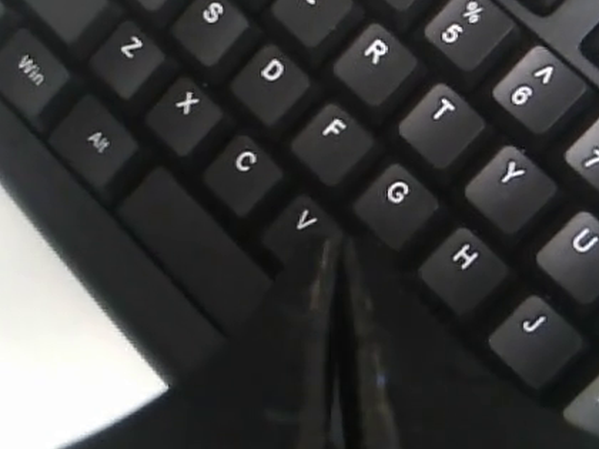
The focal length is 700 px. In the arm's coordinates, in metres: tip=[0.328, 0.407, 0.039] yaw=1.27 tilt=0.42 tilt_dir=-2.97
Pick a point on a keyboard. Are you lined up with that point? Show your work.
Keyboard: pixel (221, 39)
Where the gripper would land: (362, 289)
Offset right in the picture ≈ -0.033 m
Offset up in the picture ≈ 0.054 m
Picture right, in the arm's axes = (cos(yaw), sin(yaw)) = (cos(1.27), sin(1.27)) = (0.296, 0.955)
Picture up, in the arm's axes = (-sin(yaw), cos(yaw)) = (-0.955, 0.296)
Move = offset right × picture right + offset up × picture up = -0.033 × (0.296, 0.955) + 0.054 × (-0.955, 0.296) = (-0.061, -0.016) m
Goal = tip + move = (0.328, 0.407) + (-0.061, -0.016) = (0.267, 0.391) m
Distance to move = √((-0.061)² + (-0.016)²) = 0.063 m
Lined up (within 0.02 m)? 0.063 ≥ 0.02, so no
